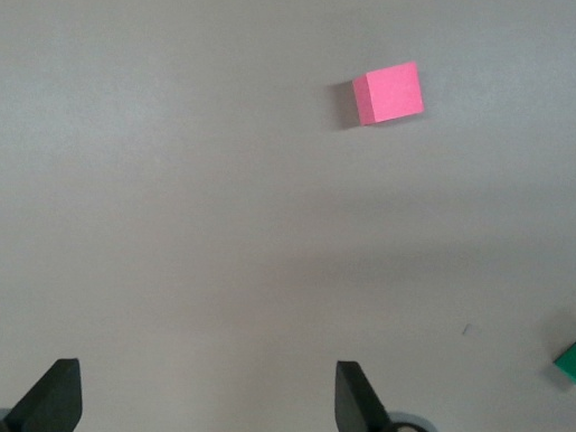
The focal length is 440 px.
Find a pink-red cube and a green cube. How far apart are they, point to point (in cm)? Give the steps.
Pink-red cube: pixel (386, 93), depth ~ 50.9 cm
Green cube: pixel (573, 362), depth ~ 61.0 cm
Difference in the image plane ~ 46.2 cm
Depth difference = 61.0 - 50.9 = 10.1 cm
Total distance = sqrt(difference in the image plane**2 + depth difference**2) = sqrt(46.2**2 + 10.1**2) = 47.3 cm
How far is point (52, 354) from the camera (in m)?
0.63
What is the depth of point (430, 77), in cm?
56.3
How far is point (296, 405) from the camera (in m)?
0.64
